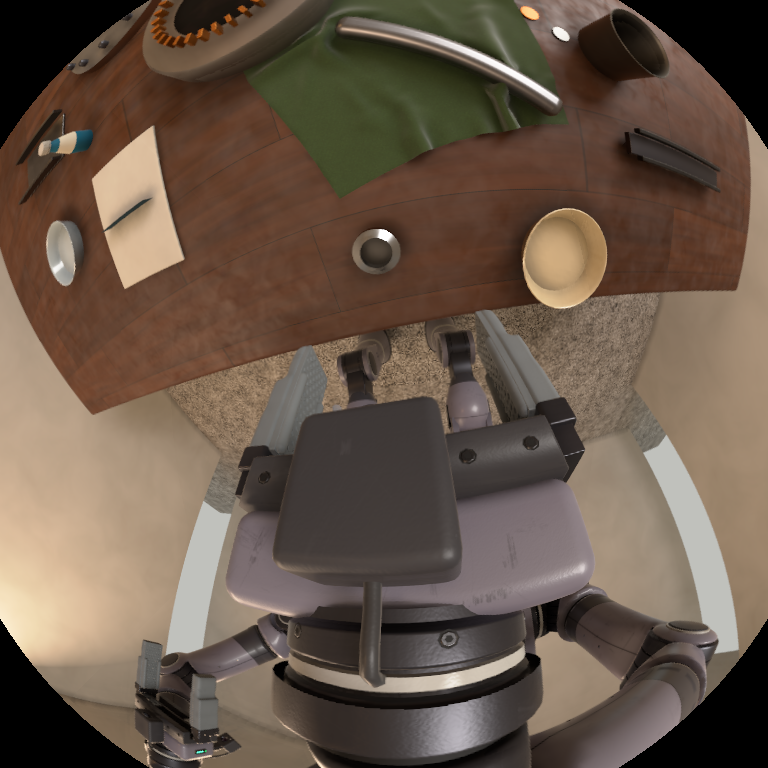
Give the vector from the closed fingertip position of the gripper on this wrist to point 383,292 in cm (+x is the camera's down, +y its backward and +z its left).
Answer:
(-10.5, -20.5, 0.8)

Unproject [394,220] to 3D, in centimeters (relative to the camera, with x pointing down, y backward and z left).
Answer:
(-20.3, -29.5, -1.3)

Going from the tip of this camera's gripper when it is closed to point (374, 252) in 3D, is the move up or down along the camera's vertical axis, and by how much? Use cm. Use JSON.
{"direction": "up", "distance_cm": 14.6}

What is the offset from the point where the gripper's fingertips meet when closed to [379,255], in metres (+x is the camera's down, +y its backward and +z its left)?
(-0.143, -0.164, 0.013)

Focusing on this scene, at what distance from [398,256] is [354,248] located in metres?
0.055

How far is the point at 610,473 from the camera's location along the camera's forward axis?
5.156 feet

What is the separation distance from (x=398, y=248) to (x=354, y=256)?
55 millimetres

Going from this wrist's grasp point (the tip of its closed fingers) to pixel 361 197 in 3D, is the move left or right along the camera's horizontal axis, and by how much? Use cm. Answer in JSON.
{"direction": "left", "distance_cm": 3.4}

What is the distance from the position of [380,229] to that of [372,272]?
0.057 meters

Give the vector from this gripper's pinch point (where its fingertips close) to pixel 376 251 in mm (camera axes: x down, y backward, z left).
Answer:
(-147, -160, 16)

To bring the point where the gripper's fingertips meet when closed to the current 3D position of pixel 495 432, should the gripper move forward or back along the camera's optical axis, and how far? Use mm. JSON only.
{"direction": "back", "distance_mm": 87}

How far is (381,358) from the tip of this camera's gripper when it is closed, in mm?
838

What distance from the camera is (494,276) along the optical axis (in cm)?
33.9

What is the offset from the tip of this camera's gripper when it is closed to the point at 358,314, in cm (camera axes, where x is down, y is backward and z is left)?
(-7.9, -22.7, 4.4)

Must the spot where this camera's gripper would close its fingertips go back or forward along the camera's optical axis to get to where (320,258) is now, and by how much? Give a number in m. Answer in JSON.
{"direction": "forward", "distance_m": 0.171}

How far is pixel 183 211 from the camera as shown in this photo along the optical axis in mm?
259

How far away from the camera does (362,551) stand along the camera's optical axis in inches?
1.36

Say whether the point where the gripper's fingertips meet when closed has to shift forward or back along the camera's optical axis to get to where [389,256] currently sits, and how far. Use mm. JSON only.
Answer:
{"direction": "forward", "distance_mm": 165}

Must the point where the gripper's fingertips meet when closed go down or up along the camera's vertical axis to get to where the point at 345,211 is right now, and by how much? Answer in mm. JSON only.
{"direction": "up", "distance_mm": 192}

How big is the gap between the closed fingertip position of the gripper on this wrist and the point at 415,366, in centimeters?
123.9
